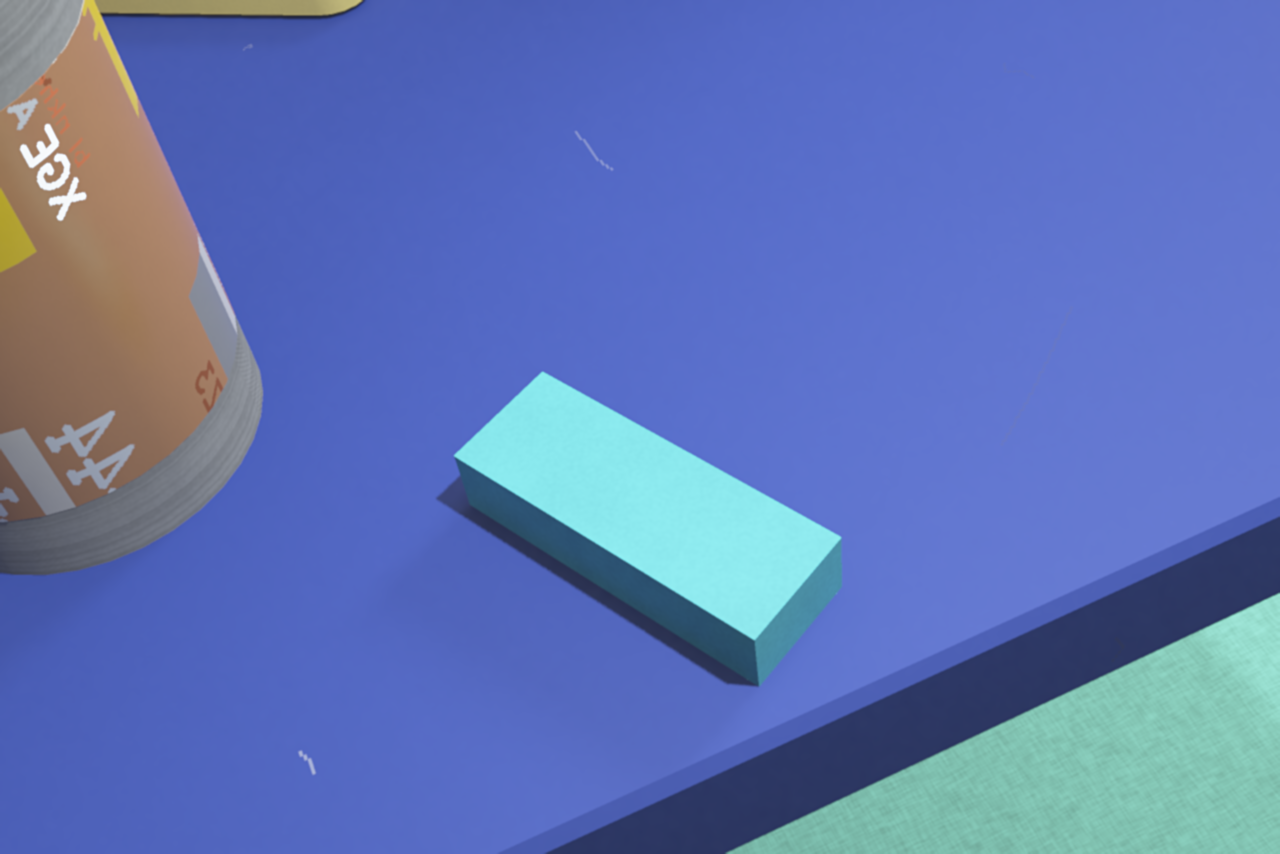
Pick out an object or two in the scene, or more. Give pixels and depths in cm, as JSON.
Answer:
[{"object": "block", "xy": [653, 525], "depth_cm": 22.6}]

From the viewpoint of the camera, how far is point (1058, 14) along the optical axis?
12.41 inches

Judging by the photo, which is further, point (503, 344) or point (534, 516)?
point (503, 344)

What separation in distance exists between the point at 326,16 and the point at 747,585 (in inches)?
7.61

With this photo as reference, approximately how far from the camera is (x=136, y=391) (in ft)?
0.76

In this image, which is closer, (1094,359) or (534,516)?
(534,516)

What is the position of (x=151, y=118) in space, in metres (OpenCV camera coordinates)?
(-0.106, -0.067, 0.327)

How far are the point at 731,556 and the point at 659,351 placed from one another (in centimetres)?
5.7

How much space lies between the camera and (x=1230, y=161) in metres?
0.28

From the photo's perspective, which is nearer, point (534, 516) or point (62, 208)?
point (62, 208)

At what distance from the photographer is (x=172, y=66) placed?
1.111ft

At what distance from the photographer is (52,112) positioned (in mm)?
200

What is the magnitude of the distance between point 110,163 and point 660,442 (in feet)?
0.30

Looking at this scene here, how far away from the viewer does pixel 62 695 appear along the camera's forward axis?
0.23 m

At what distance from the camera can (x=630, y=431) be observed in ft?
0.78

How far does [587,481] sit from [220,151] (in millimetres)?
134

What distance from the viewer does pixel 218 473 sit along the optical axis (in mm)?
255

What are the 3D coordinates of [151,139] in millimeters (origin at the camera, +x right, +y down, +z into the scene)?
(-74, -44, 229)
